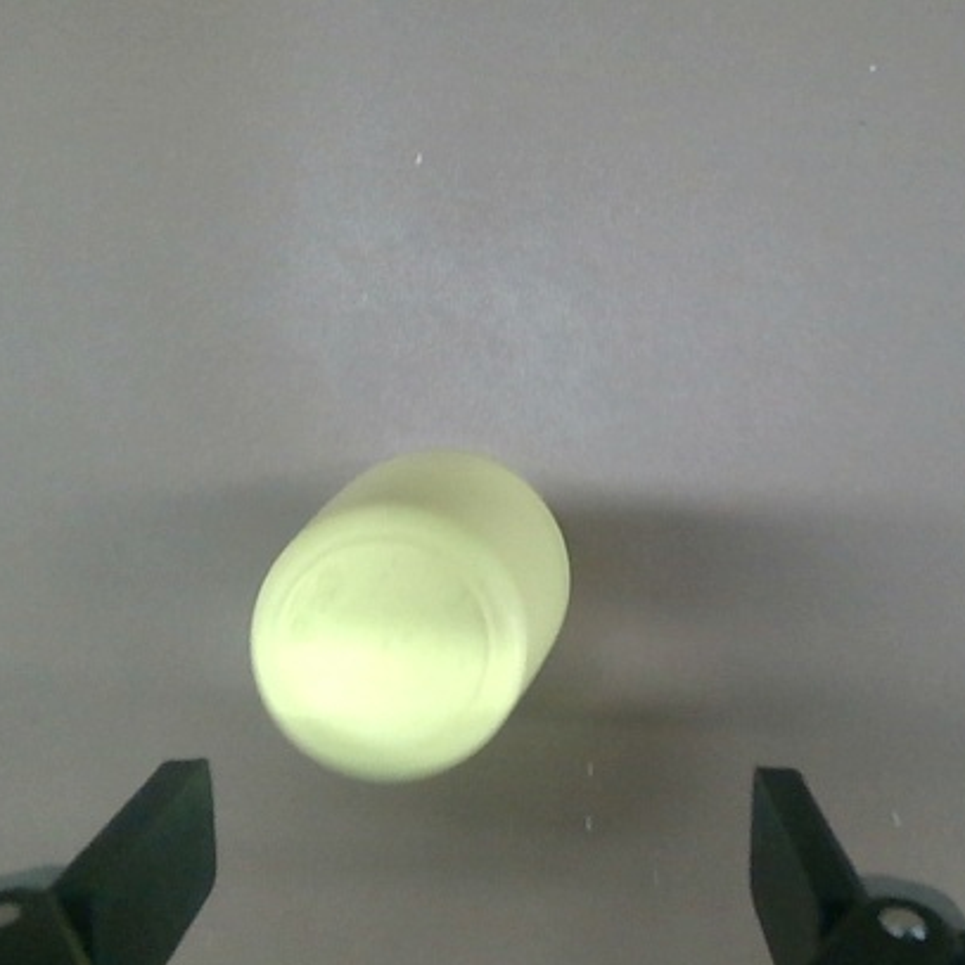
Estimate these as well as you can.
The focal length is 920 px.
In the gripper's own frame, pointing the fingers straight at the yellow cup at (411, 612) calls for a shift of 17 millimetres to the left and 26 millimetres up.
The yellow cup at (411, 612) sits 38 millimetres from the gripper's fingertips.
